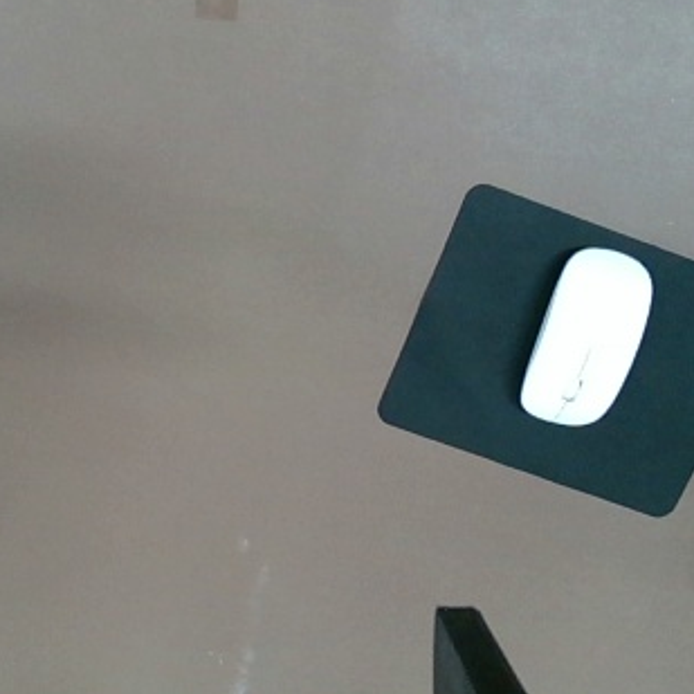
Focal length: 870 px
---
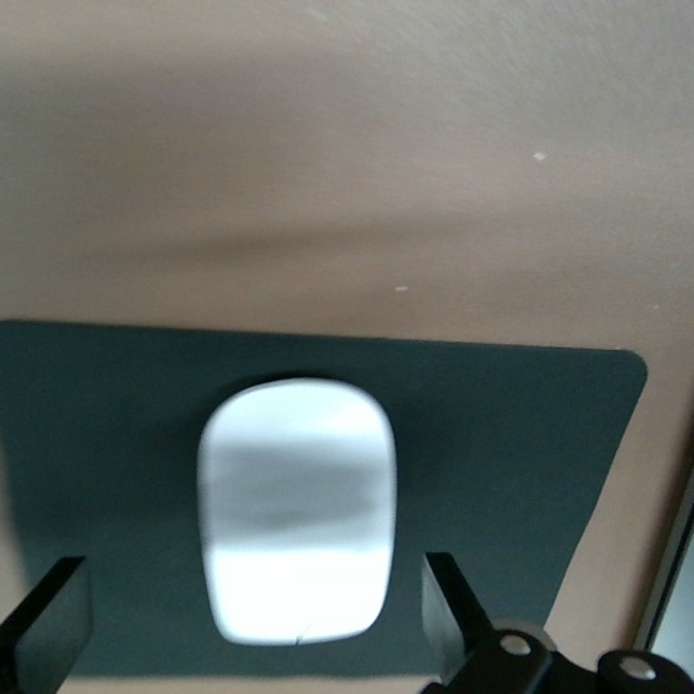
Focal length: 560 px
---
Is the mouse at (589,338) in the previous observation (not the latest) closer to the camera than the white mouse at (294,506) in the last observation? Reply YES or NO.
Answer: NO
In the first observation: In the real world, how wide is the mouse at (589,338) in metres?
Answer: 0.060m
